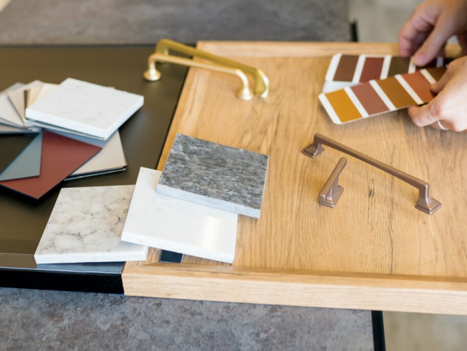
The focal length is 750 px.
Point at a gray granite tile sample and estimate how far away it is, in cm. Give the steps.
Location: (89, 227)
Edge pixels: (37, 246), (125, 215)
Span in the image = √((125 − 37)² + (246 − 215)²) = 93 px
True span ≈ 9.3 cm
Depth = focal length × true span / span in the image = 750 × 9.3 / 93 = 75.0 cm
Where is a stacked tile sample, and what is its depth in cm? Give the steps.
Location: (178, 223)
Edge pixels: (131, 204), (234, 245)
Span in the image = √((234 − 131)² + (245 − 204)²) = 111 px
True span ≈ 10.9 cm
Depth = focal length × true span / span in the image = 750 × 10.9 / 111 = 73.6 cm
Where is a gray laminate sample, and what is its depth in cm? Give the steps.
Location: (215, 176)
Edge pixels: (166, 164), (264, 186)
Span in the image = √((264 − 166)² + (186 − 164)²) = 100 px
True span ≈ 10.5 cm
Depth = focal length × true span / span in the image = 750 × 10.5 / 100 = 78.8 cm
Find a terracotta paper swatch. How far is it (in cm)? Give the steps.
Location: (381, 95)
Edge pixels: (326, 109), (445, 70)
Span in the image = √((445 − 326)² + (109 − 70)²) = 125 px
True span ≈ 15.2 cm
Depth = focal length × true span / span in the image = 750 × 15.2 / 125 = 91.2 cm
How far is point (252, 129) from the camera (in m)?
0.906
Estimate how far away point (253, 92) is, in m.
0.969
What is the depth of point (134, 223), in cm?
72.4
